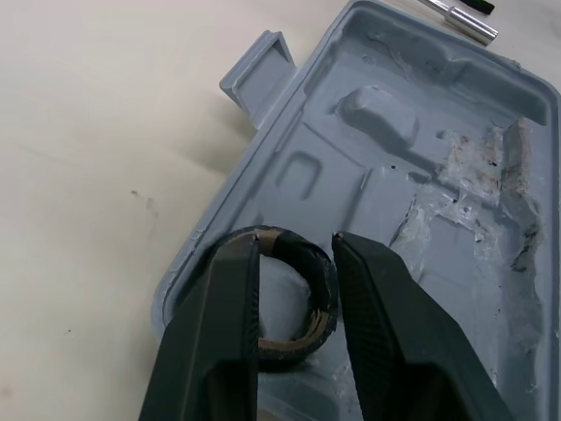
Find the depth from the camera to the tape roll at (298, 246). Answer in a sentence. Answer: The tape roll at (298, 246) appears at a camera distance of 11.7cm.
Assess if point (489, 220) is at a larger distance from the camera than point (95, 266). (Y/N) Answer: Y
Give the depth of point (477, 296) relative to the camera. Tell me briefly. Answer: Point (477, 296) appears at a camera distance of 13.3cm.
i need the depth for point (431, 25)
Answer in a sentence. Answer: Seen from the camera, point (431, 25) lies at a depth of 20.0cm.
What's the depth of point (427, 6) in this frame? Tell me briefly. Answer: The depth of point (427, 6) is 25.5cm.
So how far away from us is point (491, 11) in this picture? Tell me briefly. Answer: The depth of point (491, 11) is 26.6cm.
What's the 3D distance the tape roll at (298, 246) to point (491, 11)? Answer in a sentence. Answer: The 3D distance between the tape roll at (298, 246) and point (491, 11) comes to 25.4cm.
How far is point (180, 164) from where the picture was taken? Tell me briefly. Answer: Point (180, 164) has a depth from the camera of 14.6cm.
